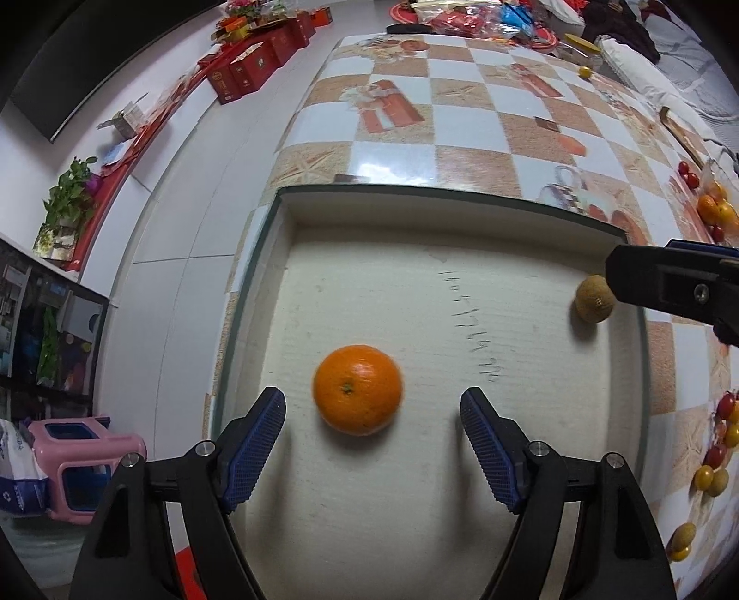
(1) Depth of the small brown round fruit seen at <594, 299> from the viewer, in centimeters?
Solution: 11.7 centimeters
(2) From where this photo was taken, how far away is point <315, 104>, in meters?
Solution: 0.218 meters
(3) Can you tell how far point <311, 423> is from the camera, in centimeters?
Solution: 13.4 centimeters
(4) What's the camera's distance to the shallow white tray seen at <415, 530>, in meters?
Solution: 0.111 meters
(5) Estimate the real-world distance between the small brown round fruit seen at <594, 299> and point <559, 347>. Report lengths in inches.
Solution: 1.3 inches
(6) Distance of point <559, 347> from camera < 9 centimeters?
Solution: no
